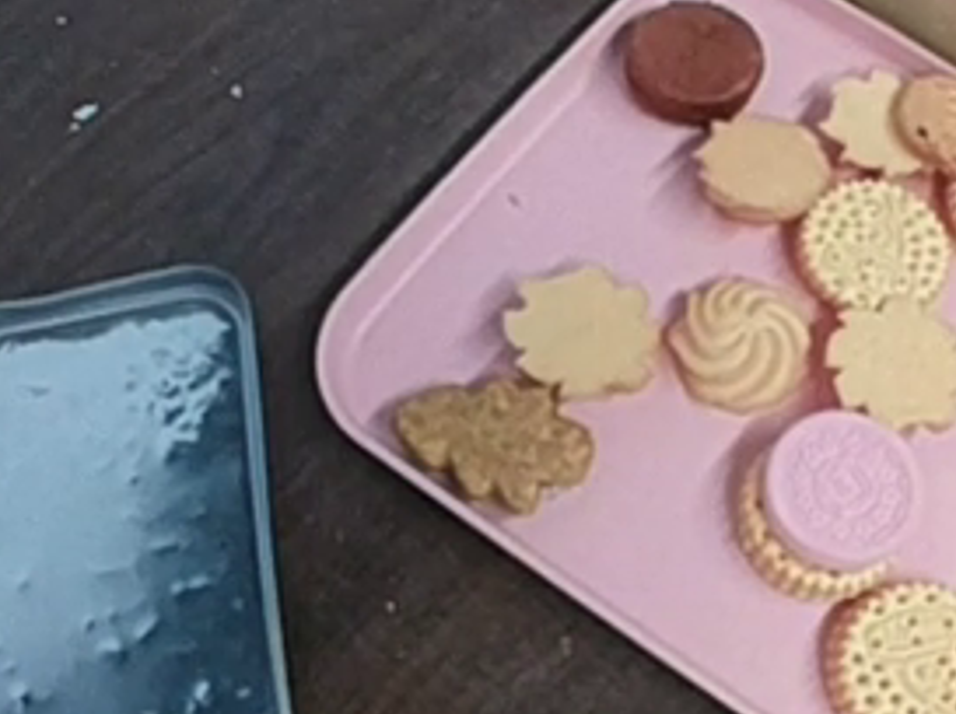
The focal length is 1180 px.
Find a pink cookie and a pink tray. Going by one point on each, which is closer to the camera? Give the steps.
Pink cookie: at (842, 484), depth ≈ 31.5 cm
Pink tray: at (576, 180), depth ≈ 35.8 cm
Comparison: 31.5 < 35.8
Closer: pink cookie
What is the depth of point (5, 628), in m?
0.306
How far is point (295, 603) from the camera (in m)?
0.319
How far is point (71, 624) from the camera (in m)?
0.308
